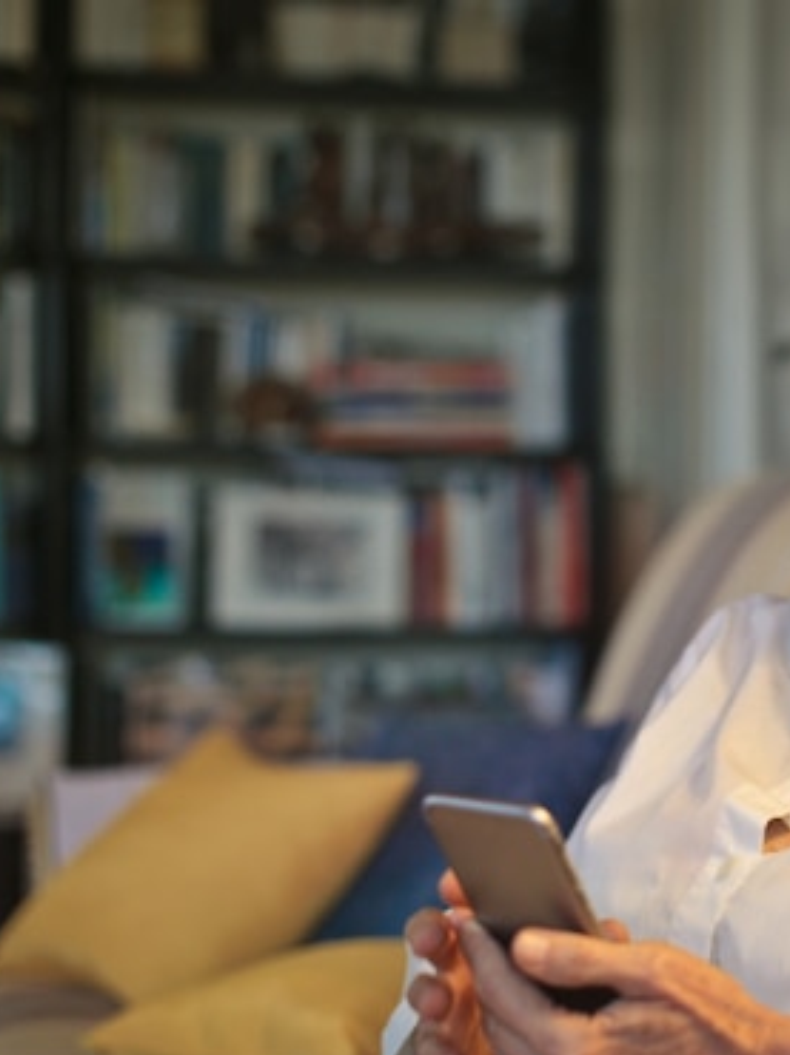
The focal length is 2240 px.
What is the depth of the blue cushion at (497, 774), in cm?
239.3
